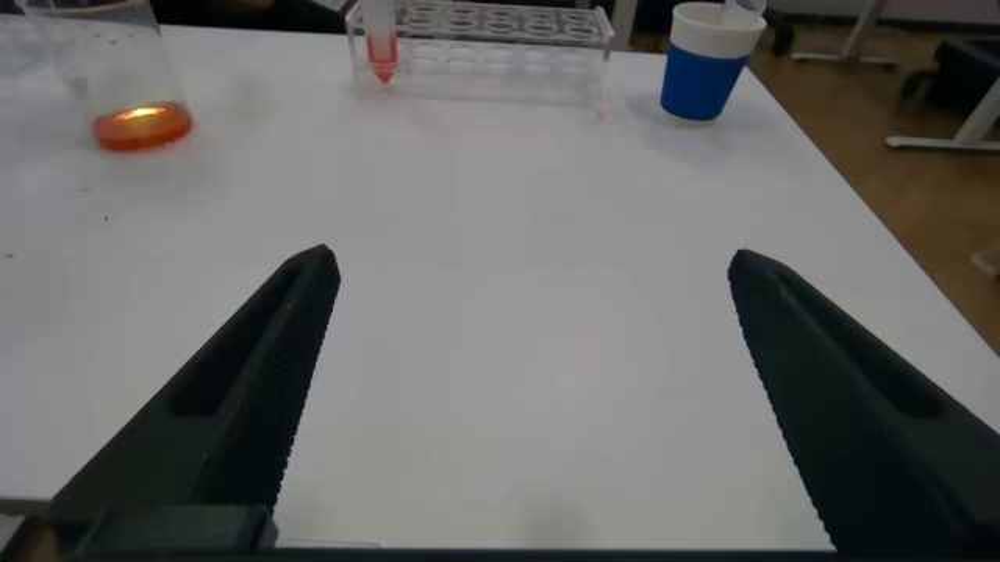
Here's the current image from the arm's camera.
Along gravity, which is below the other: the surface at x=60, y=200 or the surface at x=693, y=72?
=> surface at x=60, y=200
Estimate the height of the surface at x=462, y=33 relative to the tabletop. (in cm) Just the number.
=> 6.2
